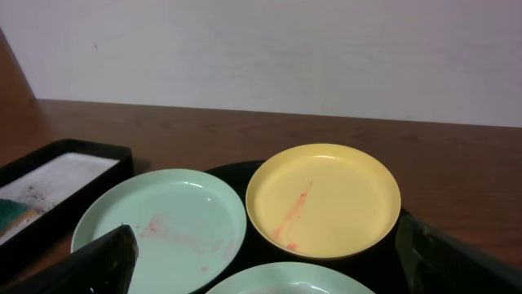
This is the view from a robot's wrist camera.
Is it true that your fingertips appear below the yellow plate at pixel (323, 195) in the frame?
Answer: Yes.
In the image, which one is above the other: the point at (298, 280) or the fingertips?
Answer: In the image, the fingertips are above the point at (298, 280).
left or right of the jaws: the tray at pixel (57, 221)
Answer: Left, judging by the image.
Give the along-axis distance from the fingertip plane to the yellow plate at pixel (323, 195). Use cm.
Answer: Around 21.0 cm to go.
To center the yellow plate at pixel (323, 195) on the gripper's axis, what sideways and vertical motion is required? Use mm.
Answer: Go 81 mm right and 127 mm down.
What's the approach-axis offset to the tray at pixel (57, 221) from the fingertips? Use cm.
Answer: Still 18.3 cm.
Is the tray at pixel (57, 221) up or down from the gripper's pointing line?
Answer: Go down.
